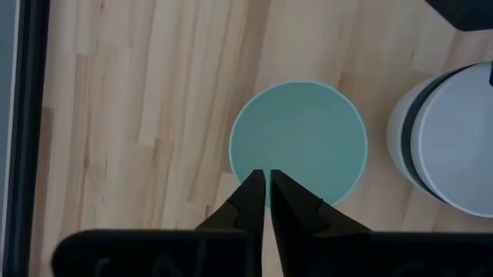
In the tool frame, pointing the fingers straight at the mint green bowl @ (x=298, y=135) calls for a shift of 54 millimetres to the right and 47 millimetres down.
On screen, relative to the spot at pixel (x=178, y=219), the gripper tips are higher.
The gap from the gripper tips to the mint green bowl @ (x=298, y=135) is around 221 millimetres.
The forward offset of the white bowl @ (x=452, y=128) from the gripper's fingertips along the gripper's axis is 142 millimetres.
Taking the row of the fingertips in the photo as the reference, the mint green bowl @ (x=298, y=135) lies above it.
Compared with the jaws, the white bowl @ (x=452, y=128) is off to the right.
